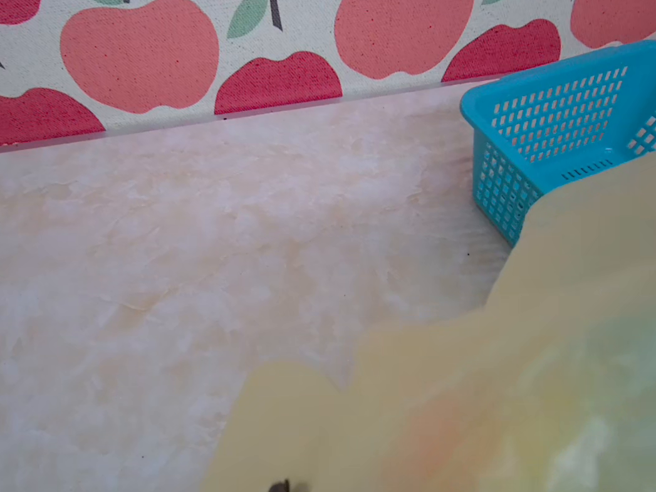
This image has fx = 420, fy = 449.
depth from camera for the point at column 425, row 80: About 649 millimetres.
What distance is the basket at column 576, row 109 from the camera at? About 491 millimetres.
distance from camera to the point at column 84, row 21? About 471 millimetres.
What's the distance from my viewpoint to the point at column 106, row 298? About 389 millimetres.
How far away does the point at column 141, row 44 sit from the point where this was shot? About 506 millimetres.
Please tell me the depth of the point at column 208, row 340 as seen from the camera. About 369 millimetres.
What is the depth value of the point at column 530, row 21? About 630 millimetres.
